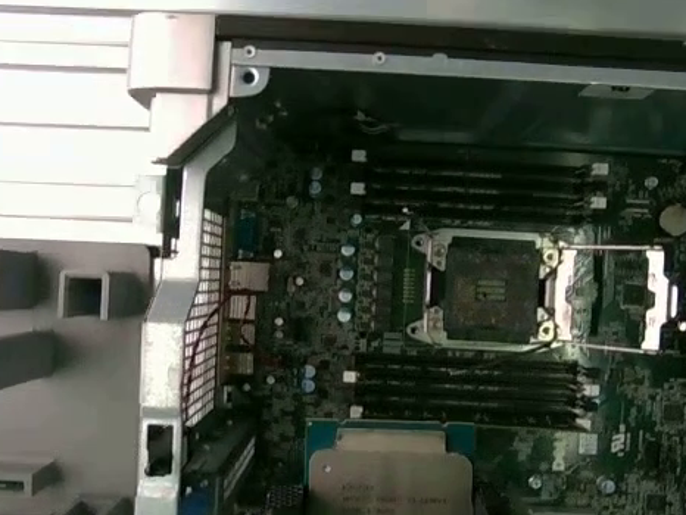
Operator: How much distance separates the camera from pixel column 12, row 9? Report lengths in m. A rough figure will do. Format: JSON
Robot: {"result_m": 0.41}
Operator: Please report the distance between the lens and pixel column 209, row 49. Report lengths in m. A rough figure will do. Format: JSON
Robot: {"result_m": 0.23}
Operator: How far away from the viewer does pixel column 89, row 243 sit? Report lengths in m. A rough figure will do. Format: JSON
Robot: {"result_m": 0.39}
